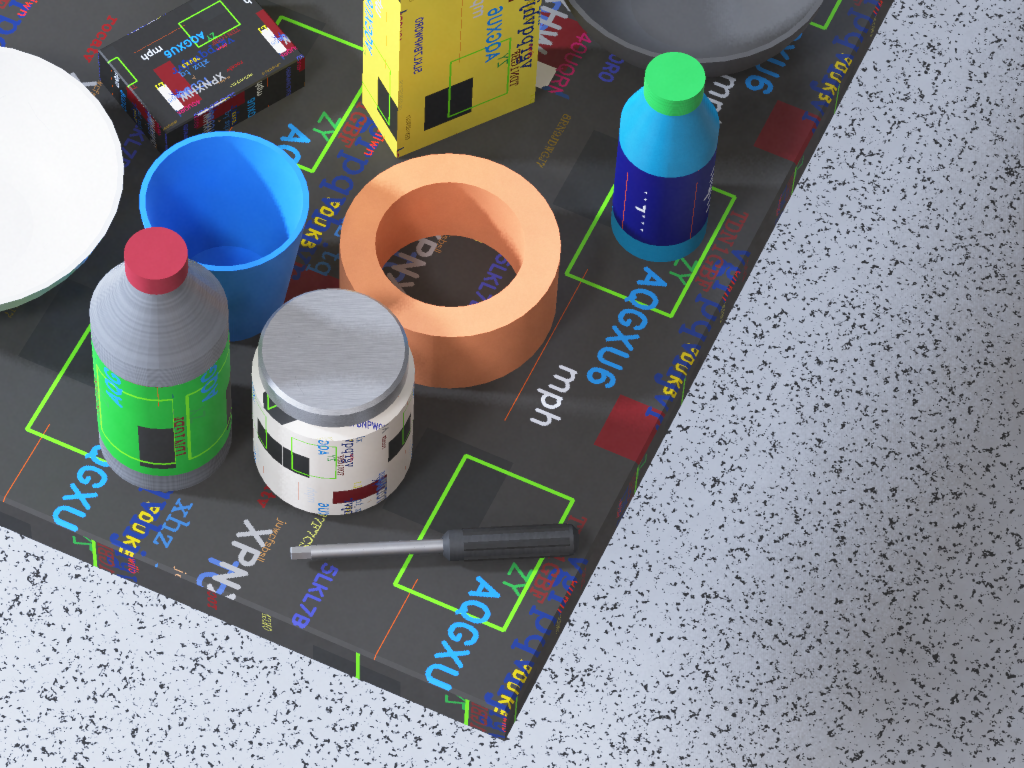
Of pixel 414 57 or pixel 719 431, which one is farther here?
pixel 719 431

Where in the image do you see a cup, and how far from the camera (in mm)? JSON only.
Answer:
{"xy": [232, 217], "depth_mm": 2338}

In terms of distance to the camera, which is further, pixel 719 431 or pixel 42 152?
pixel 719 431

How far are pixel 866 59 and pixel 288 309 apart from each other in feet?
3.932

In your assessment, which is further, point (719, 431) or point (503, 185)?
point (719, 431)

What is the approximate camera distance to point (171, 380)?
2193mm

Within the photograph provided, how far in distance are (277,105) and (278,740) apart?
732 millimetres

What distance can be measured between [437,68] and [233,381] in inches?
7.57

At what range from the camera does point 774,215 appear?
2.396 m

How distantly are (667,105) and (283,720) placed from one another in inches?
34.86

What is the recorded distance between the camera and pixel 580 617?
3089 millimetres

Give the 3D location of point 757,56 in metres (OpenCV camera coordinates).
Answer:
(0.128, -0.170, 2.377)

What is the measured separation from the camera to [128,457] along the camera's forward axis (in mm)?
2260

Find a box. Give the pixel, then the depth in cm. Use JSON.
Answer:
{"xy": [201, 69], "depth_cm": 238.5}

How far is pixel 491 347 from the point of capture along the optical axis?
2.294 meters

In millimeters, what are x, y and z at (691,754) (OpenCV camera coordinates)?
(119, 246, 3037)

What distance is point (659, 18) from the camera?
2.442 metres

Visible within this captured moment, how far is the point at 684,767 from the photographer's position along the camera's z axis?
9.946 ft

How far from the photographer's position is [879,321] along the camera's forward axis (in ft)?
10.583
